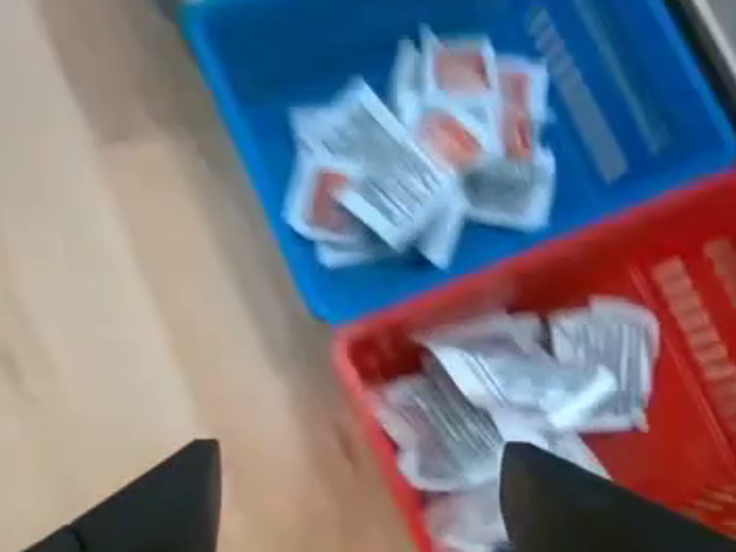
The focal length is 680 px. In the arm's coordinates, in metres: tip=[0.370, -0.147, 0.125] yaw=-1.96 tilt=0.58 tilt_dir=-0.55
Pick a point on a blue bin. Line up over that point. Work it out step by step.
Blue bin: at (300, 32)
Where the gripper would land: (288, 483)
Gap right in the image ≈ -0.001 m
Gap up in the image ≈ 0.155 m
Image right, in the arm's axes = (cos(yaw), sin(yaw)) = (cos(-1.96), sin(-1.96)) = (-0.379, -0.925)
Image up, in the arm's axes = (-sin(yaw), cos(yaw)) = (0.925, -0.379)
Move = gap right × image right + gap up × image up = -0.001 × (-0.379, -0.925) + 0.155 × (0.925, -0.379) = (0.144, -0.058) m
New position = tip + move = (0.370, -0.147) + (0.144, -0.058) = (0.514, -0.205) m
Distance to move = √(0.144² + (-0.058)²) = 0.155 m
Lined up before moving (within 0.02 m)? 0.155 ≥ 0.02, so no
